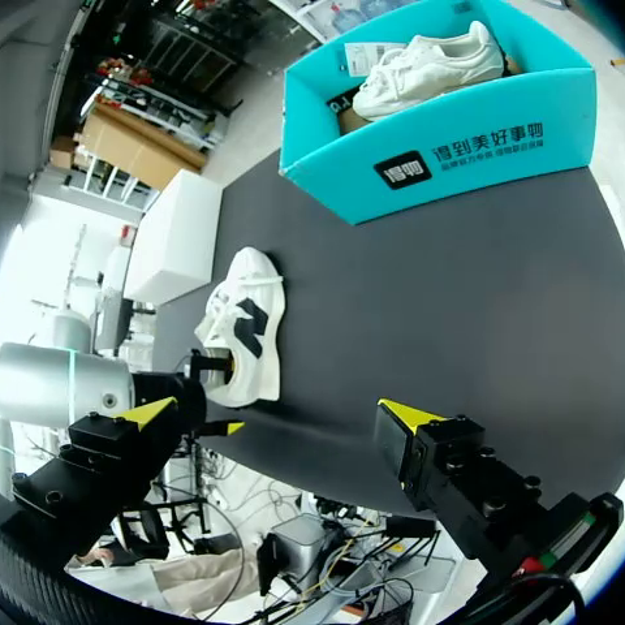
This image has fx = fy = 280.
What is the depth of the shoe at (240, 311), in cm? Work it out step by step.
Actual size ≈ 28.0 cm
Edge pixels: (234, 407), (244, 248)
Size in pixels = √((244 − 234)² + (407 − 248)²) = 159 px
Distance from the camera = focal length × actual size ÷ size in pixels = 280 × 28.0 ÷ 159 = 49.3 cm
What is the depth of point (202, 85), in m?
3.388
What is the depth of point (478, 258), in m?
0.258
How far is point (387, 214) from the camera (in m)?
0.357
